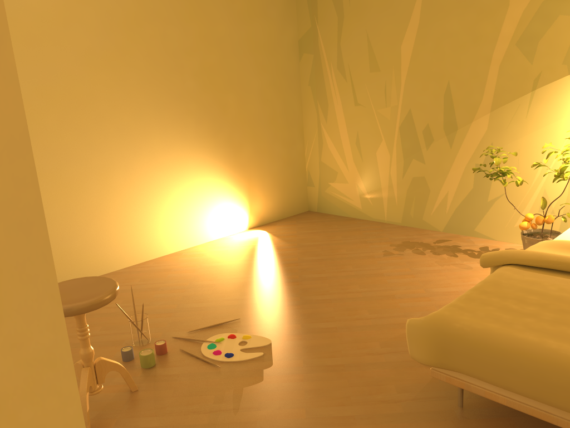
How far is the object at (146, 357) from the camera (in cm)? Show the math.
Opposite edges: (147, 348), (147, 368)
True size ~ 10.1 cm
Size in the image = 368 - 348 = 20 px
Focal length ~ 490 px
Distance from the camera = focal length * true size / size in the image = 490 * 10.1 / 20 = 247.4 cm
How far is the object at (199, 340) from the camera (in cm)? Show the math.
Opposite edges: (173, 337), (221, 342)
True size ~ 26.6 cm
Size in the image = sqrt((221 - 173)**2 + (342 - 337)**2) = 48 px
Distance from the camera = focal length * true size / size in the image = 490 * 26.6 / 48 = 271.5 cm
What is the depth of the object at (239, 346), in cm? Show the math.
Opposite edges: (202, 344), (270, 344)
True size ~ 36.4 cm
Size in the image = 270 - 202 = 68 px
Distance from the camera = focal length * true size / size in the image = 490 * 36.4 / 68 = 262.3 cm
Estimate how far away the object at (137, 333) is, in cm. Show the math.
Opposite edges: (140, 321), (144, 345)
True size ~ 13.5 cm
Size in the image = sqrt((144 - 140)**2 + (345 - 321)**2) = 24 px
Distance from the camera = focal length * true size / size in the image = 490 * 13.5 / 24 = 275.6 cm
